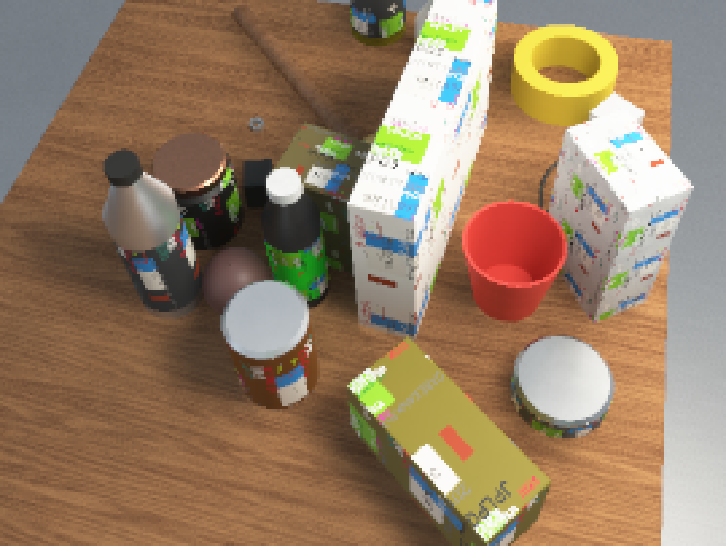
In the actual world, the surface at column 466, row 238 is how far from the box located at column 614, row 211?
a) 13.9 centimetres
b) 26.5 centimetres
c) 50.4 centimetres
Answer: a
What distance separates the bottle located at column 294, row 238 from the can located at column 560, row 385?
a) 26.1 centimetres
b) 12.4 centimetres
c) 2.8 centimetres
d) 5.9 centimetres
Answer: a
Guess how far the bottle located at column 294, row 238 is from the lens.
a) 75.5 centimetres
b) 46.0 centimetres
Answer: a
